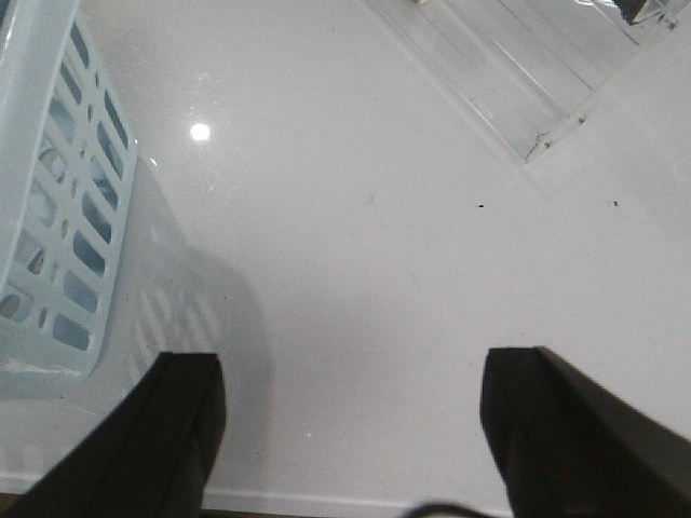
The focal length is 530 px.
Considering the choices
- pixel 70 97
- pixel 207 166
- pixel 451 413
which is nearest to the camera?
pixel 70 97

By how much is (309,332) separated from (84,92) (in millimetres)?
169

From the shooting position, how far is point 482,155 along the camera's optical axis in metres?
0.36

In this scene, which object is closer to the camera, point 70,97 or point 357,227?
point 70,97

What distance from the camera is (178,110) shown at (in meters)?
0.36

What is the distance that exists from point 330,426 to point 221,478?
2.47 inches

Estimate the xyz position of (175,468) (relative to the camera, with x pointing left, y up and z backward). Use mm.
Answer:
(24, -33, -79)

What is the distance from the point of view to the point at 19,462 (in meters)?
0.28

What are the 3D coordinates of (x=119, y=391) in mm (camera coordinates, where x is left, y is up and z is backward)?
(122, -79, -294)

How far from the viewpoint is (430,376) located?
0.31m

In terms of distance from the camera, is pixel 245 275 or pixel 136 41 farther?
pixel 136 41

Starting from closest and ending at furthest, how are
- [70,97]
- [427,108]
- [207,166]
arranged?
[70,97] < [207,166] < [427,108]

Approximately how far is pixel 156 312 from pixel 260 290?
61 millimetres

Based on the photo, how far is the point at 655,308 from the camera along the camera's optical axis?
326mm

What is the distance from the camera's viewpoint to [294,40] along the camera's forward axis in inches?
15.02

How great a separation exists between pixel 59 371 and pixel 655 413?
1.040 ft

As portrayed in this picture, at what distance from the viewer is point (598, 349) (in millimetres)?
316

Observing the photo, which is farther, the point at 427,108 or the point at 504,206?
the point at 427,108

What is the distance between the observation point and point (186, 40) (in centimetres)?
37.6

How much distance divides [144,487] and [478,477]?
0.25m

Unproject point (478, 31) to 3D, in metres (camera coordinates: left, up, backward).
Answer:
(-0.100, 0.157, -0.392)

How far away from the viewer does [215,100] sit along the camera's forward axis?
360 millimetres

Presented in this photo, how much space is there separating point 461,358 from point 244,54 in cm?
25.2
